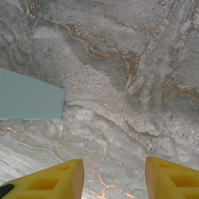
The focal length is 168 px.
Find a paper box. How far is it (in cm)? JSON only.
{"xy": [22, 95], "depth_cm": 15.7}
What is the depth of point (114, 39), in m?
0.216
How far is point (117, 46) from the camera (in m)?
0.213
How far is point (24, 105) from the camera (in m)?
0.161
